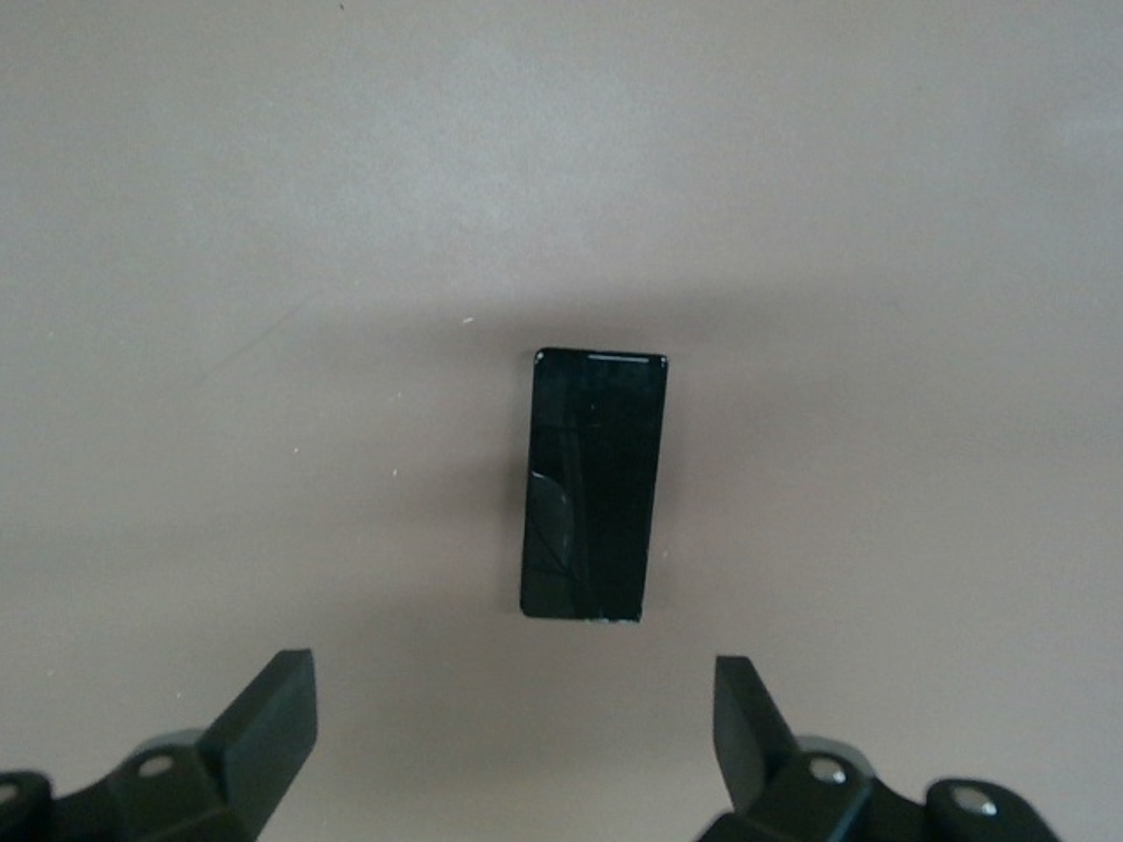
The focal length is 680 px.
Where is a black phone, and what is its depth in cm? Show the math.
Location: (599, 399)
Endpoints: (585, 618), (601, 352)
Size in pixels = √((601 − 585)² + (618 − 352)²) = 266 px
Real size ≈ 15.6 cm
Distance from the camera = focal length × real size ÷ size in pixels = 680 × 15.6 ÷ 266 = 39.9 cm
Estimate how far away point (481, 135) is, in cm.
33.6
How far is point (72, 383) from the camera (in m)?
0.355
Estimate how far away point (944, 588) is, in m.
0.413
